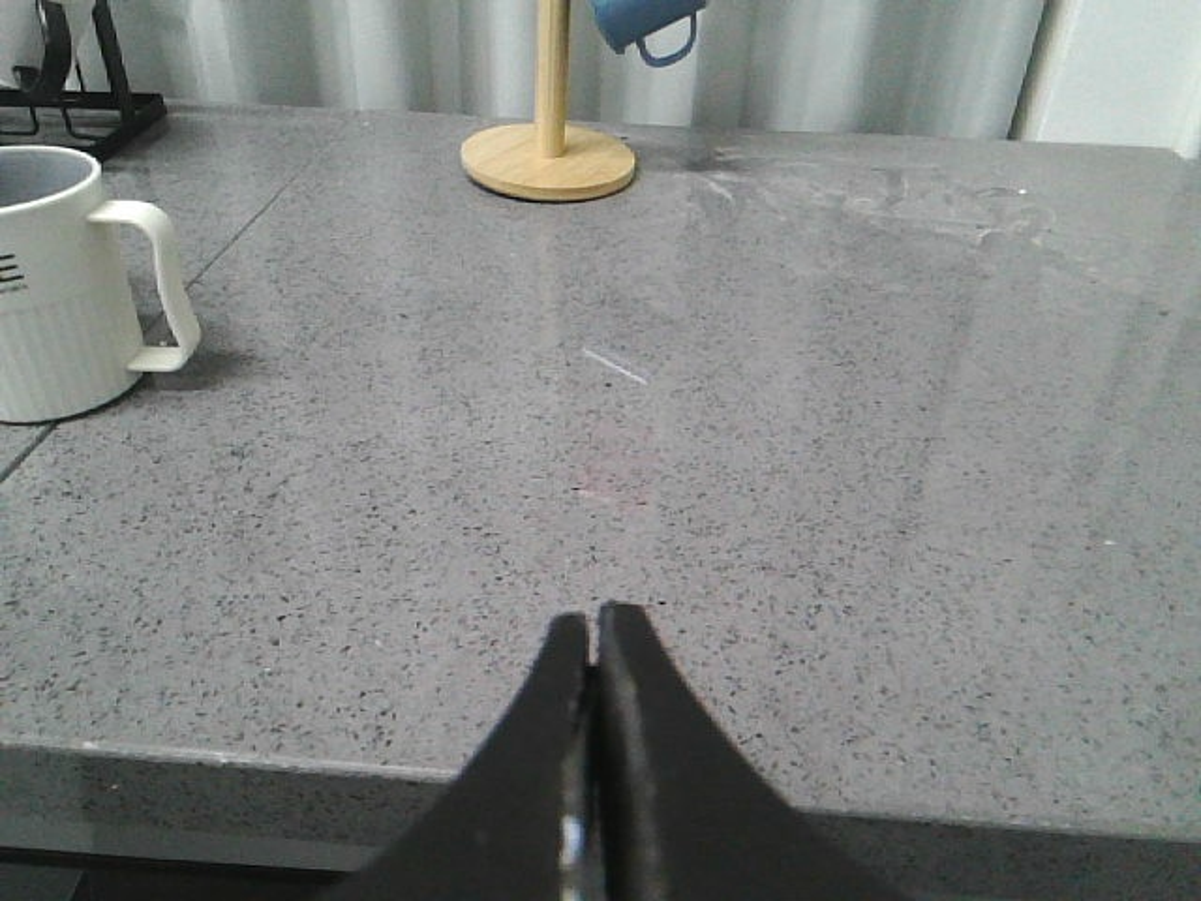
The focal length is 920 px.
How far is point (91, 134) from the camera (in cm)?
71.0
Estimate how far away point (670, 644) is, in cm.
31.0
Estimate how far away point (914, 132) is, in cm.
81.5
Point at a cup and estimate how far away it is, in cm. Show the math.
Pixel: (57, 282)
Opposite edges: (101, 169), (101, 408)
Size in the image = 408 - 169 = 239 px
Actual size ~ 10.2 cm
Distance = focal length * actual size / size in the image = 920 * 10.2 / 239 = 39.3 cm
